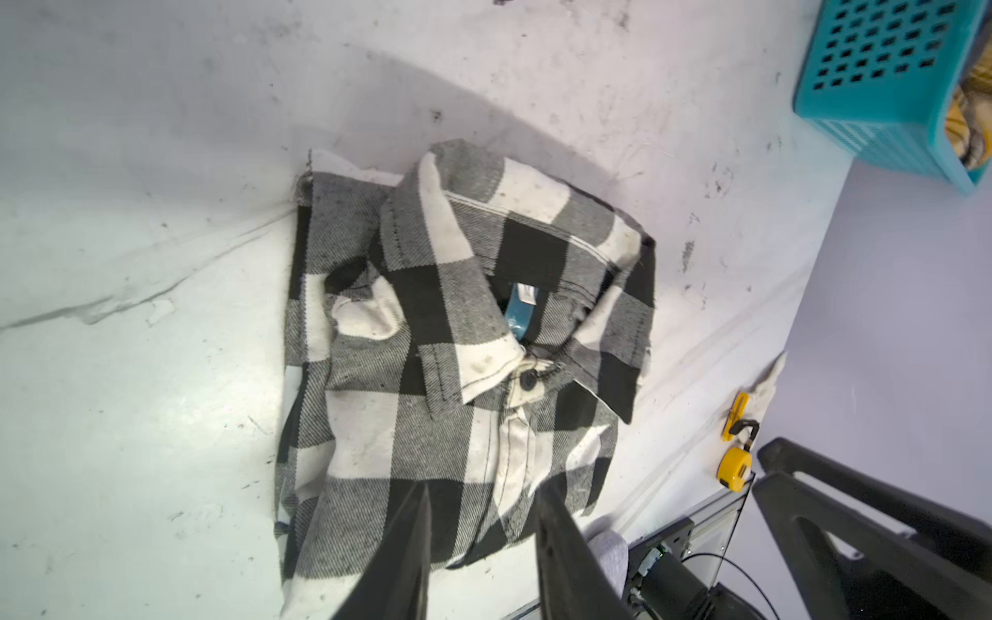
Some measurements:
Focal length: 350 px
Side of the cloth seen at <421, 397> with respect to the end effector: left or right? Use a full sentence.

To center on the cloth seen at <421, 397>, the arm must translate left.

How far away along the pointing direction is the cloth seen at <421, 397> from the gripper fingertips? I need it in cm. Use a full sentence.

Projected onto the approach axis, the distance from the fingertips to the cloth seen at <421, 397> comes to 6.4cm.

